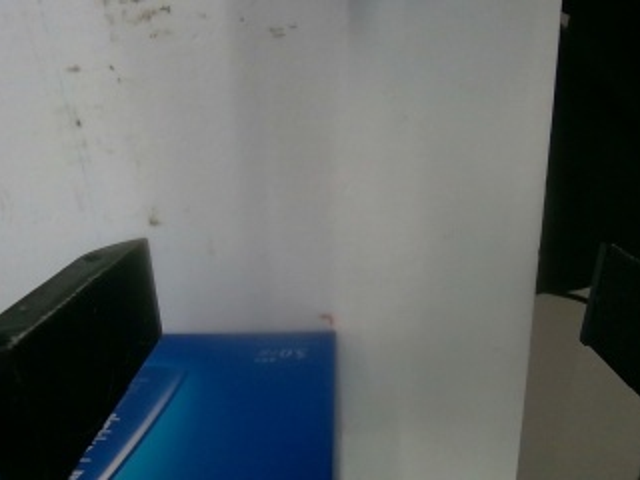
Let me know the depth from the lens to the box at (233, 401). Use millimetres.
243 mm
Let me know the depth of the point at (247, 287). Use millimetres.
304 mm
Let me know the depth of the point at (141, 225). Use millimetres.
293 mm
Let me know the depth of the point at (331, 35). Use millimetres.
251 mm
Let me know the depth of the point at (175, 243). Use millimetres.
296 mm
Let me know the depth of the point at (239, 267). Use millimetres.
300 mm
